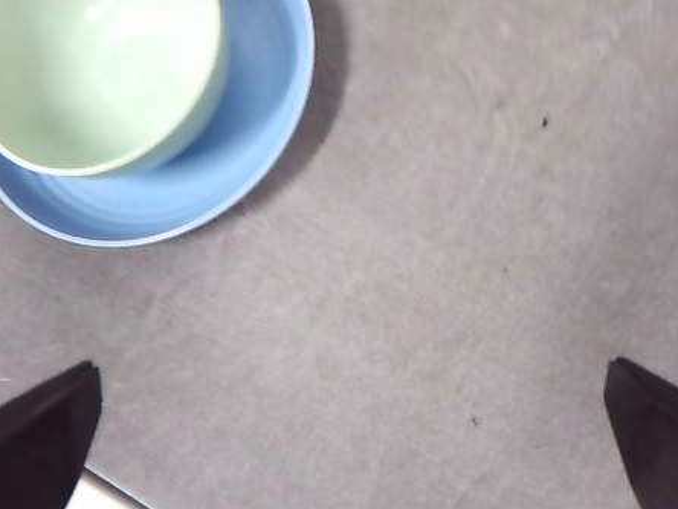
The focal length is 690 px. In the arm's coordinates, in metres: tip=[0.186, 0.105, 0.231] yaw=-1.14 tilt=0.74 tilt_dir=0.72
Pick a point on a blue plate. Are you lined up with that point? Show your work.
Blue plate: at (154, 204)
Spot straight below the gripper: (465, 426)
Offset right in the picture ~ -0.158 m
Offset up in the picture ~ 0.113 m
Picture right, in the arm's axes = (cos(yaw), sin(yaw)) = (cos(-1.14), sin(-1.14)) = (0.418, -0.909)
Picture up, in the arm's axes = (-sin(yaw), cos(yaw)) = (0.909, 0.418)
Move = offset right * picture right + offset up * picture up = -0.158 * (0.418, -0.909) + 0.113 * (0.909, 0.418) = (0.037, 0.191) m
Target = tip + move = (0.186, 0.105) + (0.037, 0.191) = (0.223, 0.296) m
Distance to move = sqrt(0.037**2 + 0.191**2) = 0.195 m
Lined up (within 0.02 m)? 0.195 >= 0.02, so no
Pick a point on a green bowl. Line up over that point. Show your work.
Green bowl: at (98, 54)
Spot straight below the gripper: (465, 426)
Offset right in the picture ~ -0.198 m
Offset up in the picture ~ 0.204 m
Picture right, in the arm's axes = (cos(yaw), sin(yaw)) = (cos(-1.14), sin(-1.14)) = (0.418, -0.909)
Picture up, in the arm's axes = (-sin(yaw), cos(yaw)) = (0.909, 0.418)
Move = offset right * picture right + offset up * picture up = -0.198 * (0.418, -0.909) + 0.204 * (0.909, 0.418) = (0.103, 0.265) m
Target = tip + move = (0.186, 0.105) + (0.103, 0.265) = (0.289, 0.370) m
Distance to move = sqrt(0.103**2 + 0.265**2) = 0.284 m
Lined up before the move (within 0.02 m)? 0.284 >= 0.02, so no
